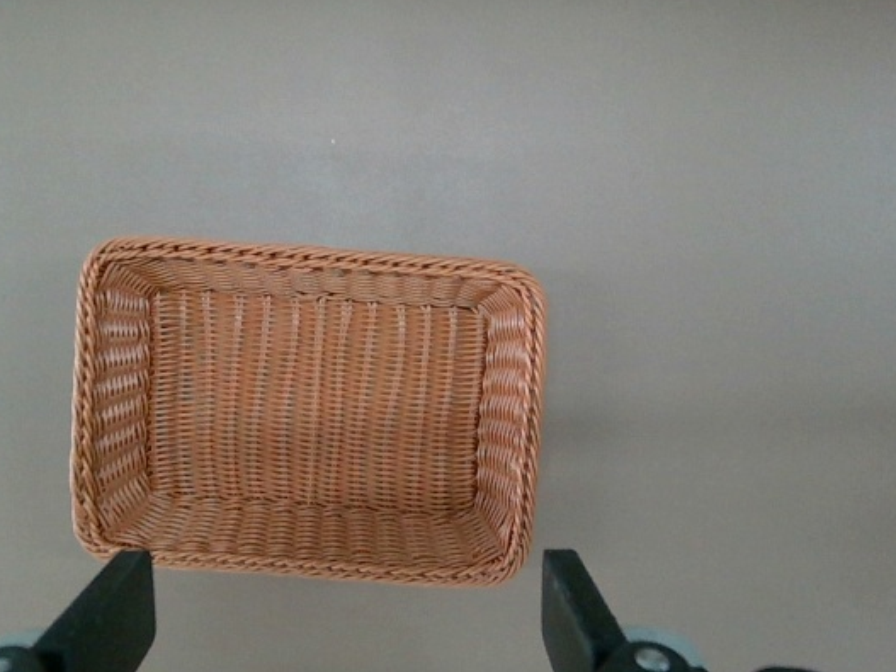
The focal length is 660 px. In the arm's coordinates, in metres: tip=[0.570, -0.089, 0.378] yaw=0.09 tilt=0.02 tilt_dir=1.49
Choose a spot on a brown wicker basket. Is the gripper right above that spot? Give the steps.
Brown wicker basket: pixel (293, 410)
Going straight down, the gripper lands at: (378, 358)
Offset right in the picture ≈ -0.071 m
Offset up in the picture ≈ -0.043 m
Picture right, in the arm's axes = (cos(yaw), sin(yaw)) = (cos(0.09), sin(0.09)) = (0.996, 0.090)
Picture up, in the arm's axes = (-sin(yaw), cos(yaw)) = (-0.090, 0.996)
Move = offset right × picture right + offset up × picture up = -0.071 × (0.996, 0.090) + (-0.043) × (-0.090, 0.996) = (-0.067, -0.049) m
Goal = tip + move = (0.570, -0.089) + (-0.067, -0.049) = (0.503, -0.138) m
Length of the move = √((-0.067)² + (-0.049)²) = 0.083 m
Lined up (within 0.02 m)? 0.083 ≥ 0.02, so no
